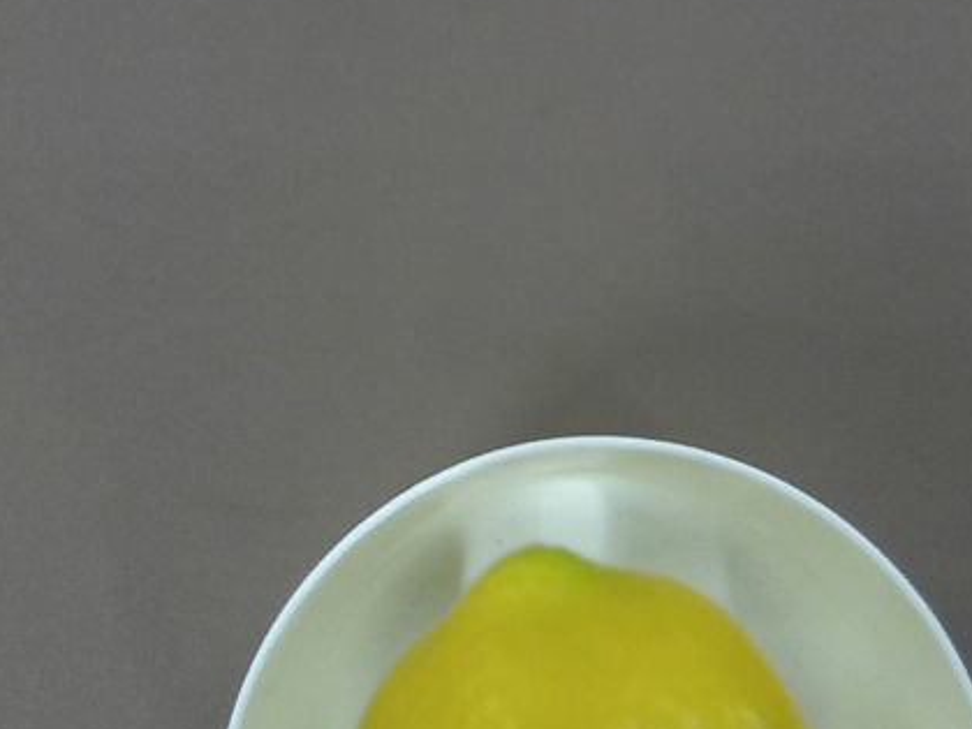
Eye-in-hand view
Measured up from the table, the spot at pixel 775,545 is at 2.0 cm.
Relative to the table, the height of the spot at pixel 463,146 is 0.0 cm.
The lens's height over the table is 22.3 cm.
